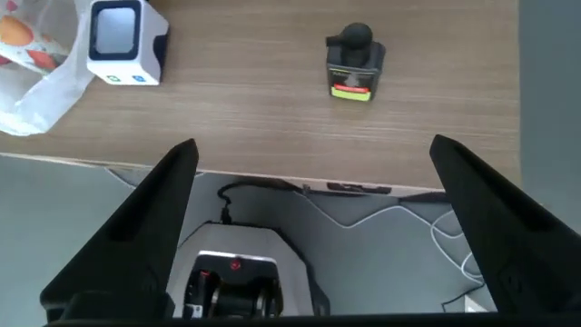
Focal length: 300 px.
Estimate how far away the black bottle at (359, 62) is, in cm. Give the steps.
Real size ~ 5.9 cm
Edge pixels: (326, 62), (382, 62)
Size in the image = 382 - 326 = 56 px
Depth = focal length * real size / size in the image = 300 * 5.9 / 56 = 31.6 cm
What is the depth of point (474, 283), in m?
1.003
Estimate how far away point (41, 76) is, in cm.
49.1
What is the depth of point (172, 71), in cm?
47.5
